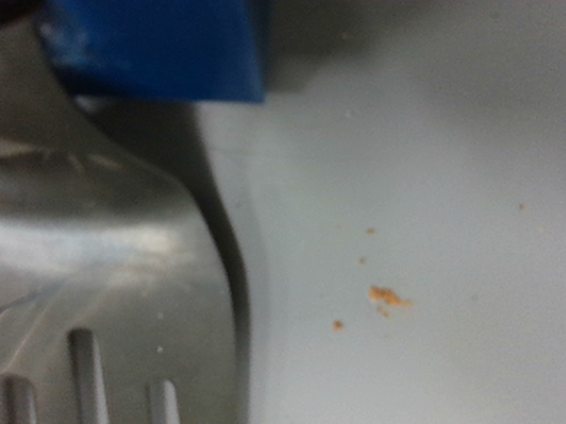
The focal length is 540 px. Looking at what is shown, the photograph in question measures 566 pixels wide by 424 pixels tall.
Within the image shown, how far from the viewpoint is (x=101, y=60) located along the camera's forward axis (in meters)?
0.06

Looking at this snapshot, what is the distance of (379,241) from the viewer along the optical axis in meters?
0.08

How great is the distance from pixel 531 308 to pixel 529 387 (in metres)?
0.01

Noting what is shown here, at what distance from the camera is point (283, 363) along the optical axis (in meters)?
0.08

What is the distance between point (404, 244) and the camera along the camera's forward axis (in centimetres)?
7.7

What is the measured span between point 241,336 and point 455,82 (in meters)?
0.05

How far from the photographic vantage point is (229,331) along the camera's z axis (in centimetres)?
7.9

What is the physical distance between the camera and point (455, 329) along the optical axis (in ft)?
0.27

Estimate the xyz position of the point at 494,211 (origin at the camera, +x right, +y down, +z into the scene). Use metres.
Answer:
(0.028, 0.000, 0.076)

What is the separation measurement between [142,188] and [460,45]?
0.05m

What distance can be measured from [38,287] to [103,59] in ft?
0.11

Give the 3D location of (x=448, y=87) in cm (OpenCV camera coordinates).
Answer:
(2.1, -1.6, 7.1)

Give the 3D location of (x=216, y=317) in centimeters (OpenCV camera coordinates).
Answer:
(-1.1, 1.6, 7.8)

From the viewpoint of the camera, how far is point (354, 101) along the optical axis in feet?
0.24

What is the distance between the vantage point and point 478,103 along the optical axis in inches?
2.83

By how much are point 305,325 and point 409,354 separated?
0.02 meters

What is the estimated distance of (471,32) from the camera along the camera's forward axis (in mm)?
70

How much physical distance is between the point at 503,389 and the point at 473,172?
35mm
